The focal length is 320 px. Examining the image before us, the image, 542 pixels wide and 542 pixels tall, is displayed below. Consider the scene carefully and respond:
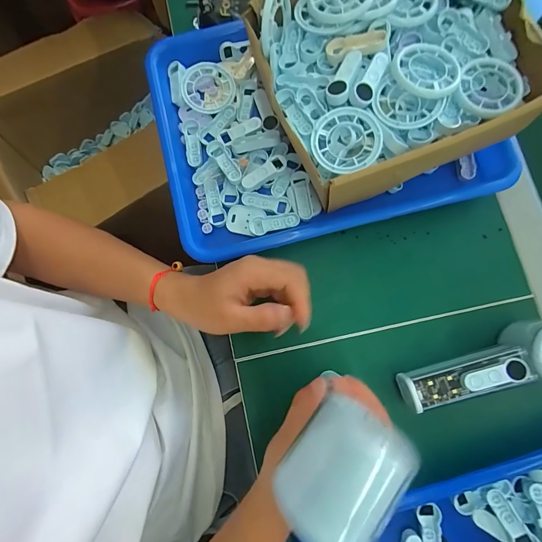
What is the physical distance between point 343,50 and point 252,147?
4.61 inches

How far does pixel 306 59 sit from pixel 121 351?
31.3cm

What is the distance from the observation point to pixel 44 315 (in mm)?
221

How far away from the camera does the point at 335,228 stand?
0.982ft

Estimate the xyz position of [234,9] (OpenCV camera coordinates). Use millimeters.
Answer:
(-39, -282, 342)

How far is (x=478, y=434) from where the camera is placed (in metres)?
0.317

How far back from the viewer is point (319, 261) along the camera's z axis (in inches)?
12.55

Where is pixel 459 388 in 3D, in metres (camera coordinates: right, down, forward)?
(0.156, 0.097, 0.263)

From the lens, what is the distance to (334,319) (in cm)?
31.1

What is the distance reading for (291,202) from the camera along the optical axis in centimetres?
32.5

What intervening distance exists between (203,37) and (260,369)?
0.355 meters

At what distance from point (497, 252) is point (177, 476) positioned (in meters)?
0.394

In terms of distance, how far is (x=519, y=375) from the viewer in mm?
251

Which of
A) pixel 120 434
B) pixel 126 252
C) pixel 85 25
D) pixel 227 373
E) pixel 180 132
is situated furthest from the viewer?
pixel 85 25

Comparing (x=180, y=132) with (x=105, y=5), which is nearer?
(x=180, y=132)

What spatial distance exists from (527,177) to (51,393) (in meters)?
0.501

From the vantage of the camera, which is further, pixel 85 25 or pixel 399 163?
pixel 85 25

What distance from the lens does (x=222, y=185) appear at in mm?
326

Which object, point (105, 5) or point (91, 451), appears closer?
point (91, 451)

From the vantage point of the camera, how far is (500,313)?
30.4 centimetres

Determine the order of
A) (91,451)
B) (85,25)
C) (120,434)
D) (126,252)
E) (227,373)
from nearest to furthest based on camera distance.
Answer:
1. (91,451)
2. (120,434)
3. (126,252)
4. (227,373)
5. (85,25)

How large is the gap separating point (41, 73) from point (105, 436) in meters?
0.685

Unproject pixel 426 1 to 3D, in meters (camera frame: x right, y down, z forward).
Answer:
(0.137, -0.237, 0.279)
